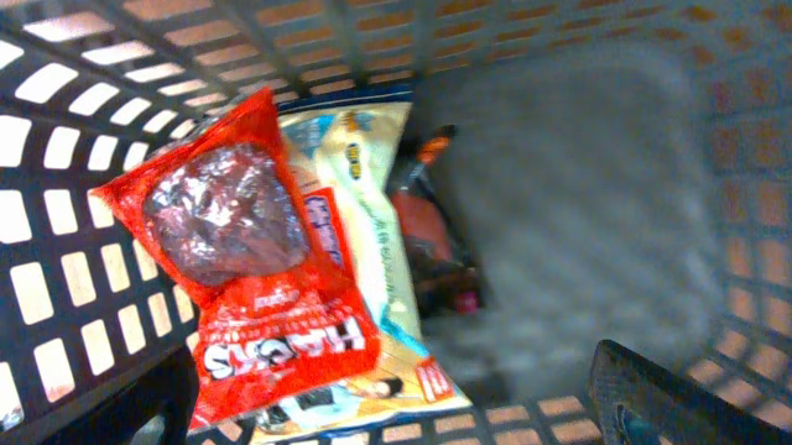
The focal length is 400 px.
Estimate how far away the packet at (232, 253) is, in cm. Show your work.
Real size ≈ 13.5 cm
Edge pixels: (187, 142), (289, 393)
Size in pixels = √((289 - 187)² + (393 - 142)²) = 271 px
Depth = focal length × real size / size in pixels = 400 × 13.5 / 271 = 19.9 cm
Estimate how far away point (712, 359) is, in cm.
26.5
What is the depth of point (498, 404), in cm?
27.8
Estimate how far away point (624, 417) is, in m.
0.083
